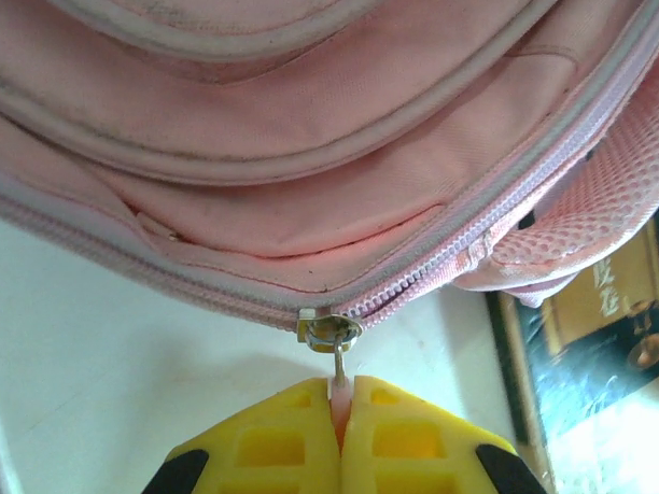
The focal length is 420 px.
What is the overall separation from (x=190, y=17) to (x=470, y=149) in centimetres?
8.1

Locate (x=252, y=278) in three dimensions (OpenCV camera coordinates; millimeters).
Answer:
(-20, 8, 111)

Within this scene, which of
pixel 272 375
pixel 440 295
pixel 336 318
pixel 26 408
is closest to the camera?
pixel 336 318

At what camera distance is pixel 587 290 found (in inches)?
8.89

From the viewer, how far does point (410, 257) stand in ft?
0.346

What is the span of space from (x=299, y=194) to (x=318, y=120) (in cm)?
2.2

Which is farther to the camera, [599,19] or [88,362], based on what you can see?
[88,362]

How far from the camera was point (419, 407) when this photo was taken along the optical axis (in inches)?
3.01

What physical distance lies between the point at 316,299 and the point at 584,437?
20.7 centimetres

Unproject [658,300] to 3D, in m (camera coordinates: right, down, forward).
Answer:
(0.197, 0.032, 0.248)

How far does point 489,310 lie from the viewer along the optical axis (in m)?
0.212

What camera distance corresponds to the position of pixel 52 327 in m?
0.136

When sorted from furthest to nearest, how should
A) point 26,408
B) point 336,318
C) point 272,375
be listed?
point 272,375 > point 26,408 > point 336,318

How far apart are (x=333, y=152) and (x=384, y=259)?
0.120 feet

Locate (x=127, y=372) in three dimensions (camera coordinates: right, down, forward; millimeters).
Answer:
(-69, 43, 145)

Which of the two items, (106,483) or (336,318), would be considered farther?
(106,483)

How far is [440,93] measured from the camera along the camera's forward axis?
0.117m

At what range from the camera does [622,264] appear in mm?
237

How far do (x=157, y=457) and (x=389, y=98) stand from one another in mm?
142

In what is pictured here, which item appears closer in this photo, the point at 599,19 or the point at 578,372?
the point at 599,19

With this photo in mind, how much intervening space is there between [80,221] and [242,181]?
0.137 ft

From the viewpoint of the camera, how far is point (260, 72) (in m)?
0.122

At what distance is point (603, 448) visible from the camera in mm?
232
